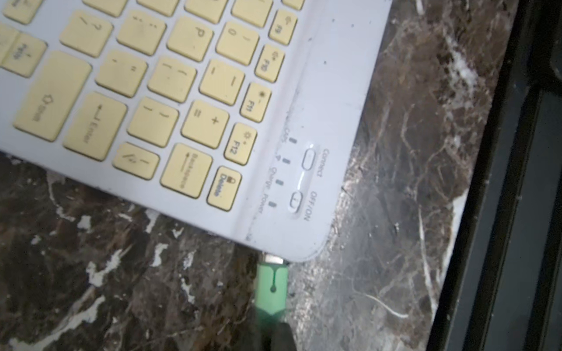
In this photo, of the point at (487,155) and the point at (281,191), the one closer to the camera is the point at (281,191).
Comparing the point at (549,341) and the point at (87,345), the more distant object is the point at (549,341).
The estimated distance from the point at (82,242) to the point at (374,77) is 0.142 m.
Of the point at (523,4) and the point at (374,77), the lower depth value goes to the point at (374,77).
